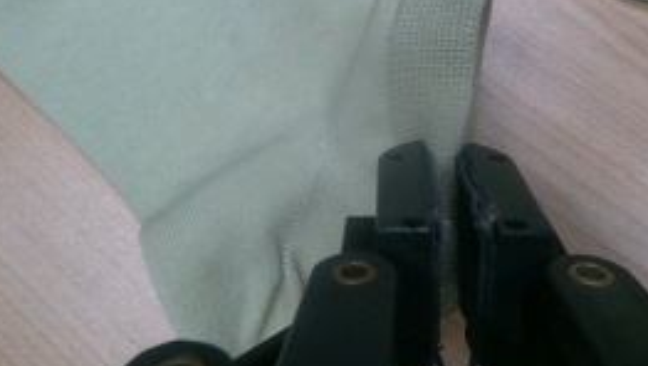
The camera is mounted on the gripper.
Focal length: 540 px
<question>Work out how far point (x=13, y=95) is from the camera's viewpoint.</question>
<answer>5.8 in, roughly.</answer>
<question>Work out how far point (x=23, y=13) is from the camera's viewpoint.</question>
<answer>5.8 in, roughly.</answer>
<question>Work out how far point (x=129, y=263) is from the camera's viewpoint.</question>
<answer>5.2 in, roughly.</answer>
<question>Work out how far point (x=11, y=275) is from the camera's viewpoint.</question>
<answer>5.4 in, roughly.</answer>
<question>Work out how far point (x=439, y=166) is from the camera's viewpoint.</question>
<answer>3.8 in, roughly.</answer>
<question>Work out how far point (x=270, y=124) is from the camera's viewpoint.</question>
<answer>4.6 in, roughly.</answer>
